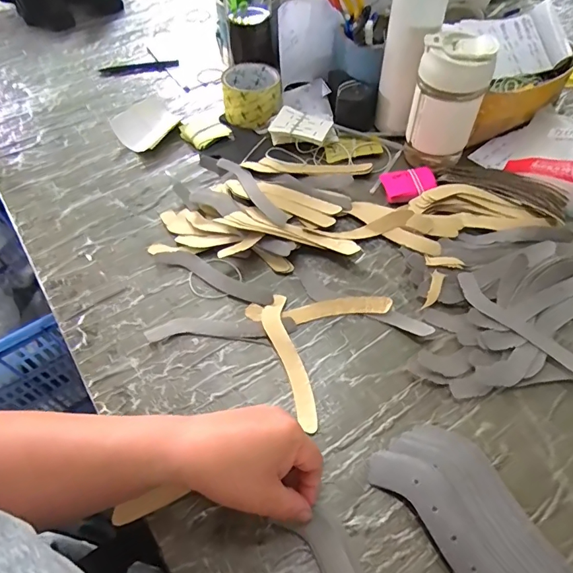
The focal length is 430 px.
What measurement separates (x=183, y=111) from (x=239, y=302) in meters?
0.397

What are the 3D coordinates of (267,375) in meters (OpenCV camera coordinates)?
(-0.019, 0.088, 0.420)

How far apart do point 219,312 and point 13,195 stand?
0.358 m

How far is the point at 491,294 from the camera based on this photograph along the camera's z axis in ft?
1.509

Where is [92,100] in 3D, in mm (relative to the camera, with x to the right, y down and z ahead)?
(-322, -308, 705)

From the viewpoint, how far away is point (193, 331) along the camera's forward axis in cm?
45.2

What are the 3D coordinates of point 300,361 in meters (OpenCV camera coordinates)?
(0.013, 0.074, 0.423)

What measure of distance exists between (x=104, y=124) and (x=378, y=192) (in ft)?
1.430

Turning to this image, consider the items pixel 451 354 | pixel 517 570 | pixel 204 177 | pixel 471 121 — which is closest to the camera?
pixel 517 570

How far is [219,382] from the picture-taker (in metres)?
0.417

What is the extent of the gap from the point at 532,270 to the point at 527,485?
0.723 feet

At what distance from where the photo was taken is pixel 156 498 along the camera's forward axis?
34.8cm

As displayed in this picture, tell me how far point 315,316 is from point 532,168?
349 mm

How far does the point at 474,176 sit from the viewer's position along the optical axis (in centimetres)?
54.2

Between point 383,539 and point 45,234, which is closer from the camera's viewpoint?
point 383,539

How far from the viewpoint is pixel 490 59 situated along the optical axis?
470 mm

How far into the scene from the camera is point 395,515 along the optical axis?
34.6 cm

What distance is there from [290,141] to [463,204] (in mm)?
254

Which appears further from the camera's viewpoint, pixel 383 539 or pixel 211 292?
pixel 211 292

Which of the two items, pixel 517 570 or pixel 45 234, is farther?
pixel 45 234

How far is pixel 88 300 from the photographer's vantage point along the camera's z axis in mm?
480

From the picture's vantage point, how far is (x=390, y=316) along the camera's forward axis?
0.450 meters

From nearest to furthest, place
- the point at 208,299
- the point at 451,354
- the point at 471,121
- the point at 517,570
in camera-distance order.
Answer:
1. the point at 517,570
2. the point at 451,354
3. the point at 208,299
4. the point at 471,121
